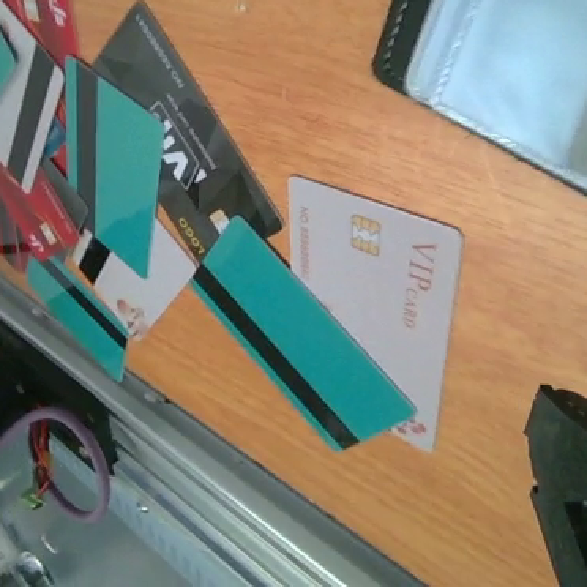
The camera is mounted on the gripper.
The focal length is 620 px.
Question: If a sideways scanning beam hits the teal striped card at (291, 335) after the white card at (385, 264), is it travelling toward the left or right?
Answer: Left.

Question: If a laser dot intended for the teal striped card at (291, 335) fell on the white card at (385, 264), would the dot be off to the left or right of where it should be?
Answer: Right.

